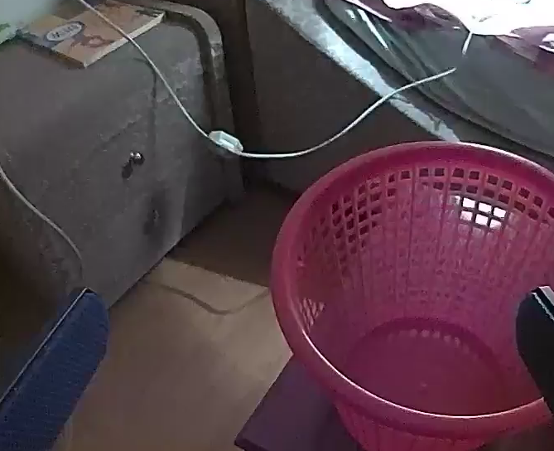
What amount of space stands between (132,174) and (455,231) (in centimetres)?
57.9

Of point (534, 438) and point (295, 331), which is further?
point (534, 438)

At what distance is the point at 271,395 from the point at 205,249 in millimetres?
616

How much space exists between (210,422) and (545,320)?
0.769 meters

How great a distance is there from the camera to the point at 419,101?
2.494 feet

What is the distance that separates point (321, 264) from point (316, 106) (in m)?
0.558

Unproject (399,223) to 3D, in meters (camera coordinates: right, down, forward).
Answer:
(0.090, -0.001, 0.373)

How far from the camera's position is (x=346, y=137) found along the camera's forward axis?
0.836 meters

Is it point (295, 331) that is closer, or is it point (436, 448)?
point (295, 331)

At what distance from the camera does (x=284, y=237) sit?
0.987 ft

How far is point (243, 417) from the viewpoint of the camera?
2.570 ft

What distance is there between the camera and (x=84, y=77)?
2.325 feet

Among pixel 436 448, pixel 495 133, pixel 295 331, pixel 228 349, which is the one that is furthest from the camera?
pixel 228 349

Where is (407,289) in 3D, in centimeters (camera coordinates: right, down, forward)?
(11.0, 5.6, 42.4)

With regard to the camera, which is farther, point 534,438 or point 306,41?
point 306,41

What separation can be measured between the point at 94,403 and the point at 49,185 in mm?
383

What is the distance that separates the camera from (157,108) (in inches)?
31.05

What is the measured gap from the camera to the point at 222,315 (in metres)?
0.915

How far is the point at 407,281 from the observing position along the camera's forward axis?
41.6 centimetres

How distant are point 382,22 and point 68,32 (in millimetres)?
546

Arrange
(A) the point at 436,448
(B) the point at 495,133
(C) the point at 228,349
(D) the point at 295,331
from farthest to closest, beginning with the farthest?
(C) the point at 228,349 > (B) the point at 495,133 > (A) the point at 436,448 > (D) the point at 295,331

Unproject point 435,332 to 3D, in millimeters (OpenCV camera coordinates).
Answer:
(140, 99, 440)

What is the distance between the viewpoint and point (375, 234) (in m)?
0.371
